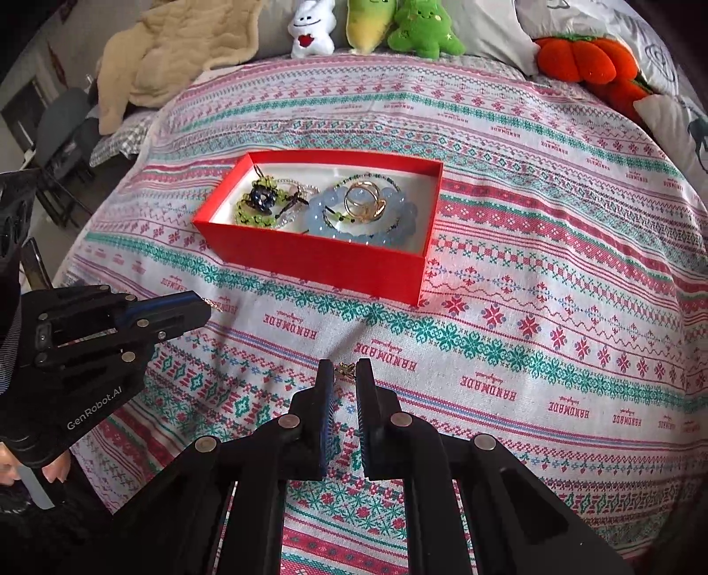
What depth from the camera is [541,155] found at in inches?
9.38

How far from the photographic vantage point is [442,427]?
0.489 ft

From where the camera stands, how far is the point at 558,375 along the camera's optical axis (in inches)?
5.69

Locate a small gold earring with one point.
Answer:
(216, 304)

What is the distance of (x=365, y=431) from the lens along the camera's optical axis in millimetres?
76

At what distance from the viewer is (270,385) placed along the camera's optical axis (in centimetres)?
17.8

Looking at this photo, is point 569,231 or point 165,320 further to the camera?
point 569,231

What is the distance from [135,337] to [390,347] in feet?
0.486

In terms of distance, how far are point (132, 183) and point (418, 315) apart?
1.692ft

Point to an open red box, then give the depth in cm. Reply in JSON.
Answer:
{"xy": [319, 261], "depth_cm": 18.2}

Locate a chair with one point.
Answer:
[61, 141]

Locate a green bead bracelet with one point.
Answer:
(248, 212)

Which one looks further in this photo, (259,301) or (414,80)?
(414,80)

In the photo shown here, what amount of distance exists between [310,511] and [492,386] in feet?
0.449

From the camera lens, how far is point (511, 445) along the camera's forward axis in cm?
13.4

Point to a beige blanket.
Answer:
(176, 48)

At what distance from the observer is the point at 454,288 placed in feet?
0.625

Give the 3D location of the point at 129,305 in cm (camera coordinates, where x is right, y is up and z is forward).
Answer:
(-11.9, -0.4, 11.5)

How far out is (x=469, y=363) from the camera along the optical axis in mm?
161

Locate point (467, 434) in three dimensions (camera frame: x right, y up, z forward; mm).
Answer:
(76, -86, 144)

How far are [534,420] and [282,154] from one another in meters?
0.294

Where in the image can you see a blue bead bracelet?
[336,207]

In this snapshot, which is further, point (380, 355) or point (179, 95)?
point (179, 95)
